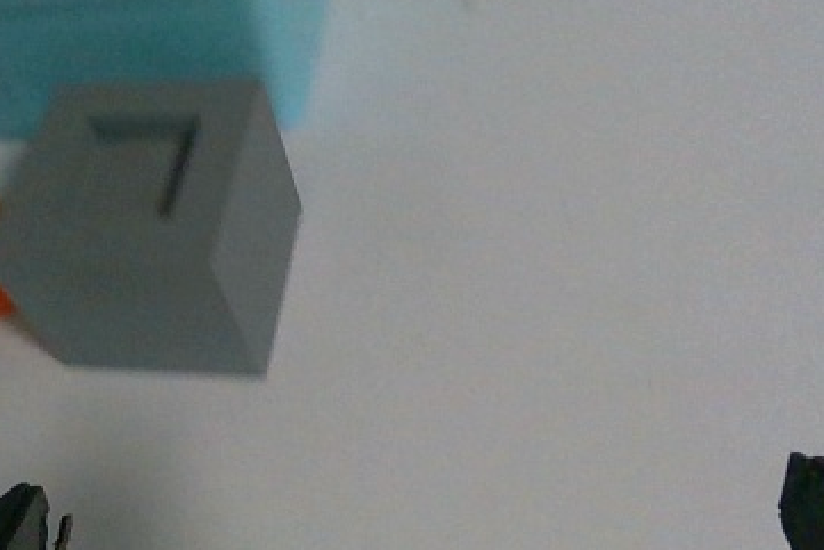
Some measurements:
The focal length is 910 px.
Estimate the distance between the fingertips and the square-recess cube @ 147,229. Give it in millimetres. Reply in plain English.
The gap from the gripper tips to the square-recess cube @ 147,229 is around 233 mm.
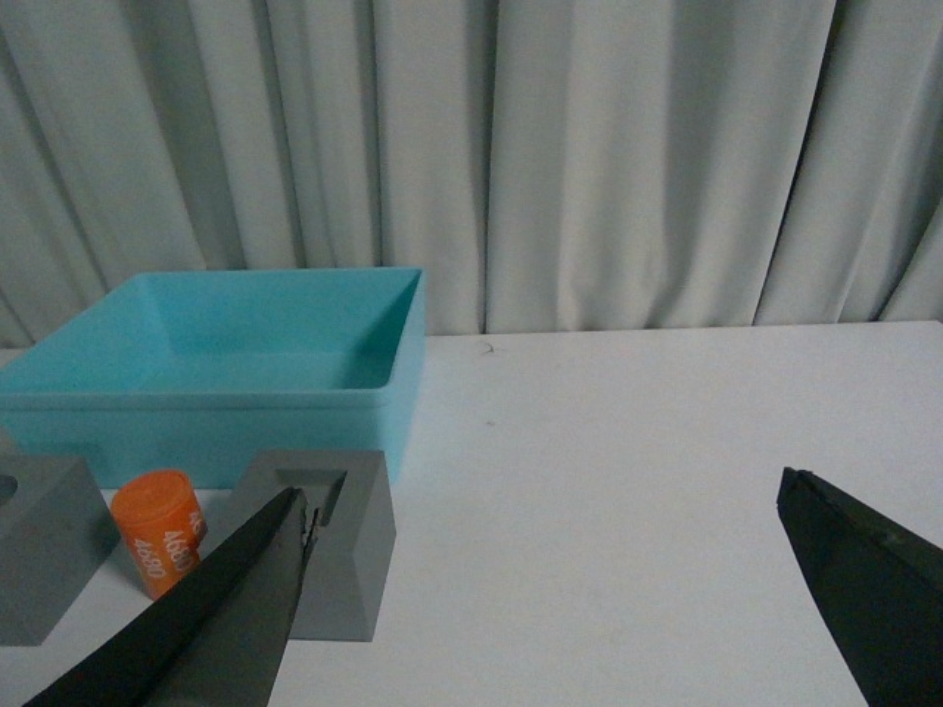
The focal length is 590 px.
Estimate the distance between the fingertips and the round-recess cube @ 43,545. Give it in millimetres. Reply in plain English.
The gap from the gripper tips to the round-recess cube @ 43,545 is around 400 mm.
